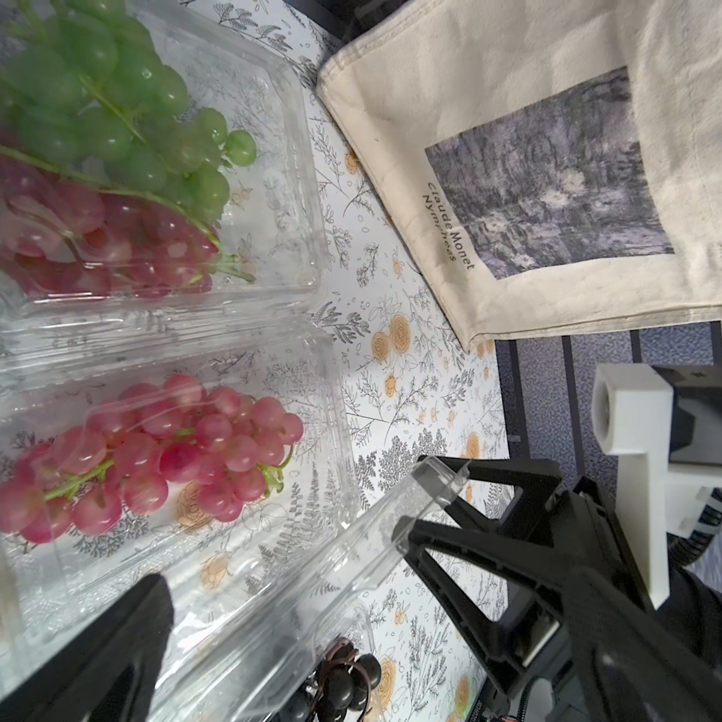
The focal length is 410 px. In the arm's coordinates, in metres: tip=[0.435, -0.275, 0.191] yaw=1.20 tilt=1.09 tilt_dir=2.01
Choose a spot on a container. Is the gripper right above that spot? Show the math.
Container: pixel (5, 98)
Spot straight below the gripper: (107, 530)
Offset right in the image ~ -0.064 m
Offset up in the image ~ 0.143 m
Image right, in the arm's axes = (cos(yaw), sin(yaw)) = (cos(1.20), sin(1.20)) = (0.362, 0.932)
Image up, in the arm's axes = (-sin(yaw), cos(yaw)) = (-0.932, 0.362)
Move = offset right * image right + offset up * image up = -0.064 * (0.362, 0.932) + 0.143 * (-0.932, 0.362) = (-0.156, -0.008) m
Goal = tip + move = (0.435, -0.275) + (-0.156, -0.008) = (0.279, -0.283) m
Distance to move = sqrt((-0.156)**2 + (-0.008)**2) = 0.156 m
Lined up (within 0.02 m)? 0.156 >= 0.02, so no
